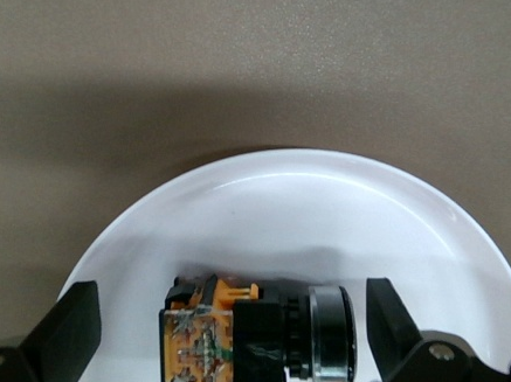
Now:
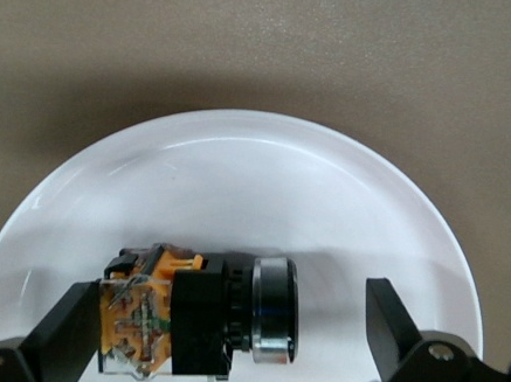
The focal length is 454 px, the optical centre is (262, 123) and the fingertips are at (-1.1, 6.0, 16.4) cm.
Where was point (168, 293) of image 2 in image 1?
[231, 324]
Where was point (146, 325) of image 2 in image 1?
[208, 354]
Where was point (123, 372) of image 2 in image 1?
out of view
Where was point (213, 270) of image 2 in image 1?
[270, 300]
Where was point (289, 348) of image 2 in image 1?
[349, 377]
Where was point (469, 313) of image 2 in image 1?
out of view
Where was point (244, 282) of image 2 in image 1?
[302, 311]
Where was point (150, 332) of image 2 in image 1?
[212, 361]
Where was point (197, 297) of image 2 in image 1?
[257, 327]
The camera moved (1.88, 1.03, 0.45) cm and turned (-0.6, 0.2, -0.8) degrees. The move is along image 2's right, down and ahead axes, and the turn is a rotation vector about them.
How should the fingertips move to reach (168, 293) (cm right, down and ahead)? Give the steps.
Same point in image 1: (231, 324)
Lens distortion: small
Corrected for the turn = (231, 324) rotated by (0.6, -0.2, 0.8) degrees = (227, 318)
Parallax in x = 227 - 168 = 59 px
Pixels from centre = 227 - 262 = -35 px
Depth = (focal length · move right - pixels from centre · move ahead) / parallax = (454 · 1.88 - (-35) · 0.45) / 59 = (853.52 - (-15.75)) / 59 = 869.27 / 59 = 14.7 cm
Right of the camera = (x - centre x) · depth / focal length = (168 - 262) · 14.7 / 454 = -3.0 cm
Down from the camera = (y - centre y) · depth / focal length = (293 - 123) · 14.7 / 454 = 5.5 cm
Offset = (right, down, depth) - fingertips = (-3.0, 5.5, 14.7) - (-1.1, 6.0, 16.4) = (-1.9, -0.5, -1.7) cm
Would the fingertips close on that exact spot? yes
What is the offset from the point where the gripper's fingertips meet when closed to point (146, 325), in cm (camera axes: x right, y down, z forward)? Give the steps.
Same point in image 1: (208, 354)
Lens distortion: small
Corrected for the turn = (208, 354) rotated by (0.6, -0.2, 0.8) degrees = (204, 347)
Parallax in x = 204 - 146 = 58 px
Pixels from centre = 204 - 262 = -58 px
Depth = (focal length · move right - pixels from centre · move ahead) / parallax = (454 · 1.88 - (-58) · 0.45) / 58 = (853.52 - (-26.1)) / 58 = 879.62 / 58 = 15.2 cm
Right of the camera = (x - centre x) · depth / focal length = (146 - 262) · 15.2 / 454 = -3.9 cm
Down from the camera = (y - centre y) · depth / focal length = (325 - 123) · 15.2 / 454 = 6.8 cm
Offset = (right, down, depth) - fingertips = (-3.9, 6.8, 15.2) - (-1.1, 6.0, 16.4) = (-2.8, 0.8, -1.2) cm
Would the fingertips close on that exact spot? maybe
